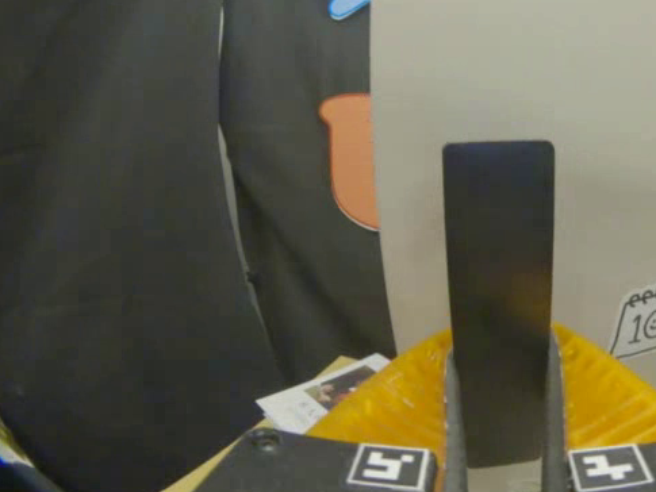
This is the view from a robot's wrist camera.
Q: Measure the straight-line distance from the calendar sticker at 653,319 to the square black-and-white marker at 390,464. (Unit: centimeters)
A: 14.2 centimeters
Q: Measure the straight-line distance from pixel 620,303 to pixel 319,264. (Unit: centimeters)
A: 95.1 centimeters
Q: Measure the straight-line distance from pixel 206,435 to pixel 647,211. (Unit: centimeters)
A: 139.8 centimeters
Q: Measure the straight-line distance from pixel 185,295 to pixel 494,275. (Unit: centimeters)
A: 109.8 centimeters
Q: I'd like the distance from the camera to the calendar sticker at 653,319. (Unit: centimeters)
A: 14.8 centimeters
